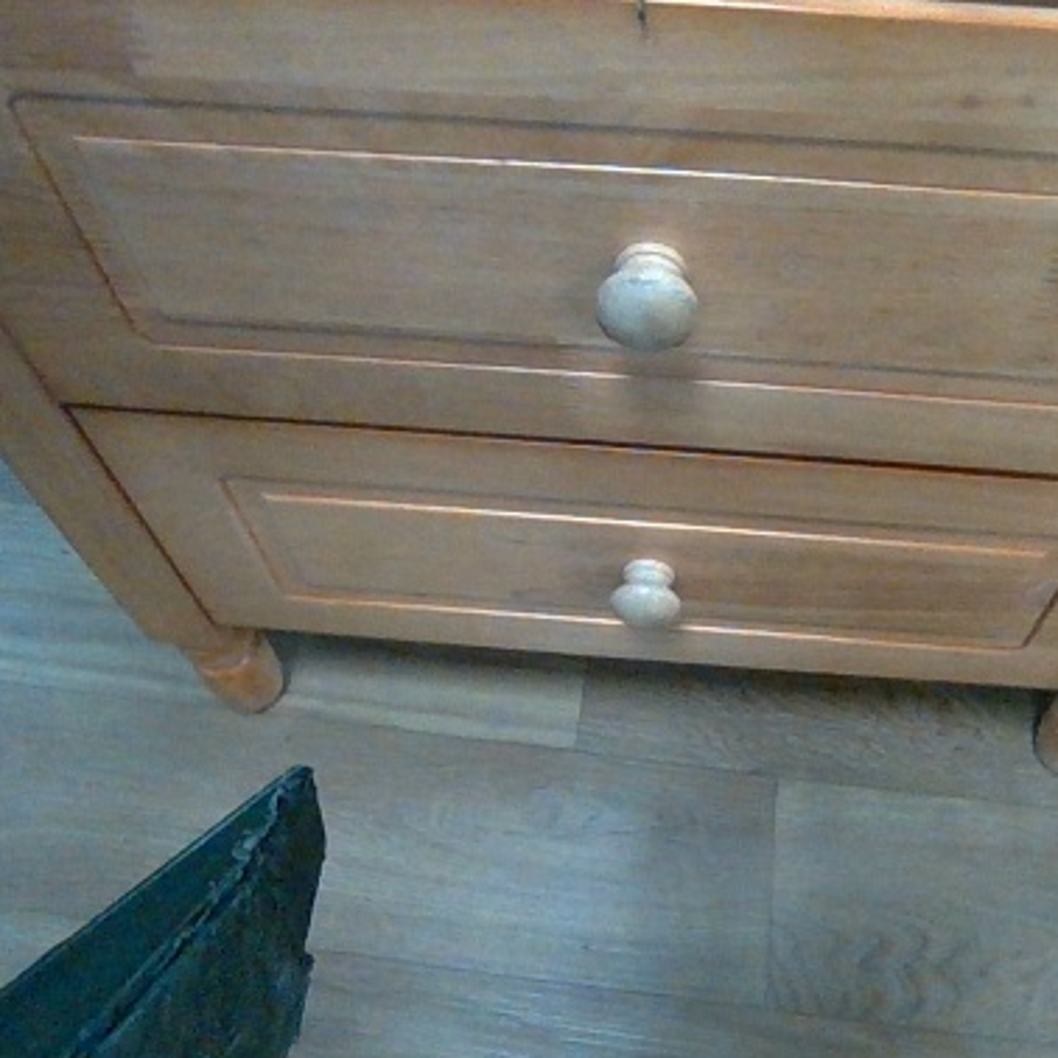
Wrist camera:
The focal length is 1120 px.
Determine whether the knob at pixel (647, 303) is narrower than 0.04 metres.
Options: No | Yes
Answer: Yes
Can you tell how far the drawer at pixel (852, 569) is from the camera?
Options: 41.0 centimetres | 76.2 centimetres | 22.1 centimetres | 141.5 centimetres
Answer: 41.0 centimetres
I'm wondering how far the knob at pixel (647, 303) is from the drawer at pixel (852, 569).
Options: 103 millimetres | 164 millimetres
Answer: 164 millimetres
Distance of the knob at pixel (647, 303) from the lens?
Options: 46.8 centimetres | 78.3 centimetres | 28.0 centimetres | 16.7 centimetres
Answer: 28.0 centimetres
